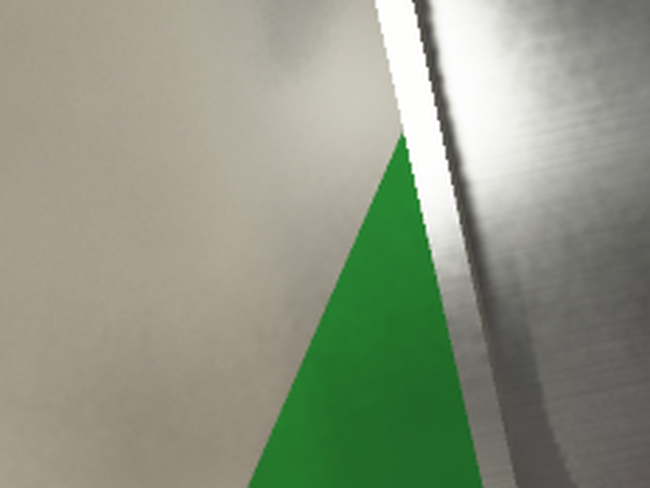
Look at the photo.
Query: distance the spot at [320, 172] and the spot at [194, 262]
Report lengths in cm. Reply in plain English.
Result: I'd say 2.4 centimeters.
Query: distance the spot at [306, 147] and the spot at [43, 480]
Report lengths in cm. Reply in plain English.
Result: I'd say 6.9 centimeters.
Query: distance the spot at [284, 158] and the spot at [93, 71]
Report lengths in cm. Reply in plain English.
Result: I'd say 3.1 centimeters.
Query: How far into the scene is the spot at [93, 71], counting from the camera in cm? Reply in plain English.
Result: Its depth is about 20.8 centimeters.
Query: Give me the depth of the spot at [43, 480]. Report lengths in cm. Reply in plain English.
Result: 21.9 centimeters or so.
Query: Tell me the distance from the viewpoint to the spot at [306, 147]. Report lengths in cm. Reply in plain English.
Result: Its depth is about 20.6 centimeters.
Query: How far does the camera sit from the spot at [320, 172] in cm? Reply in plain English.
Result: That's 20.7 centimeters.
